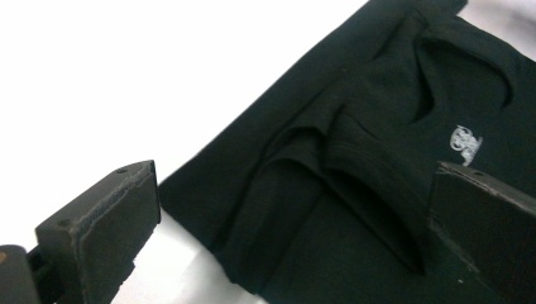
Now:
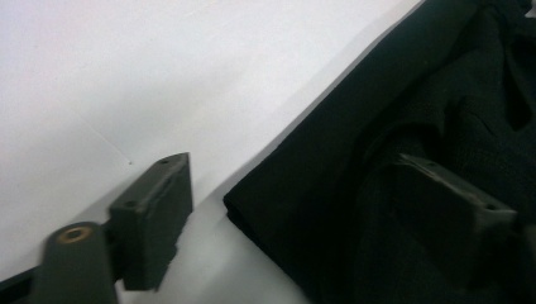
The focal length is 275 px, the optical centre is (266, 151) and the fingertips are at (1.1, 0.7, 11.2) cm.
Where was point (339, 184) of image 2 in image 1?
[247, 178]
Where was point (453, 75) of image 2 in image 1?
[347, 82]
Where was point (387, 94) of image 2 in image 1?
[299, 102]
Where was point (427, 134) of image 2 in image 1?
[316, 135]
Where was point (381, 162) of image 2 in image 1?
[274, 159]
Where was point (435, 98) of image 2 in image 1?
[323, 104]
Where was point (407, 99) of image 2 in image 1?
[306, 106]
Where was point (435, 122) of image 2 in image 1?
[316, 124]
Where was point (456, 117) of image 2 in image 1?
[336, 118]
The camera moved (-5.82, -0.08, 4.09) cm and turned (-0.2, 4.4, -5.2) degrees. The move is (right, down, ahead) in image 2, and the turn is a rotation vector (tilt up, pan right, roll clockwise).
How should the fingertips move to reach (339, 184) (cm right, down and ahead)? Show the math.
Match in image 1: (247, 178)
Lens distortion: small
With the camera's turn undone = (247, 178) rotated by (0.2, -4.4, 5.2) degrees = (223, 174)
Shift in x = 223 - 339 = -116 px
Pixels from centre = 223 - 266 = -43 px
Depth = (focal length * move right - pixels from centre * move ahead) / shift = (275 * (-5.82) - (-43) * 4.09) / (-116) = (-1600.5 - (-175.87)) / (-116) = -1424.63 / (-116) = 12.3 cm
Right of the camera = (x - centre x) * depth / focal length = (339 - 266) * 12.3 / 275 = 3.3 cm
Down from the camera = (y - centre y) * depth / focal length = (184 - 151) * 12.3 / 275 = 1.5 cm
Offset = (right, down, depth) - fingertips = (3.3, 1.5, 12.3) - (1.1, 0.7, 11.2) = (2.2, 0.8, 1.1) cm
Is that point where the fingertips would close? maybe
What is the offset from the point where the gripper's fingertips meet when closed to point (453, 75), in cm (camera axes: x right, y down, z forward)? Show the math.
Match in image 1: (347, 82)
Lens distortion: small
With the camera's turn undone = (347, 82) rotated by (0.2, -4.4, 5.2) degrees = (330, 89)
Shift in x = 330 - 453 = -123 px
Pixels from centre = 330 - 266 = 64 px
Depth = (focal length * move right - pixels from centre * move ahead) / shift = (275 * (-5.82) - 64 * 4.09) / (-123) = (-1600.5 - 261.76) / (-123) = -1862.26 / (-123) = 15.1 cm
Right of the camera = (x - centre x) * depth / focal length = (453 - 266) * 15.1 / 275 = 10.3 cm
Down from the camera = (y - centre y) * depth / focal length = (75 - 151) * 15.1 / 275 = -4.2 cm
Offset = (right, down, depth) - fingertips = (10.3, -4.2, 15.1) - (1.1, 0.7, 11.2) = (9.2, -4.9, 3.9) cm
Is that point where the fingertips would close? no
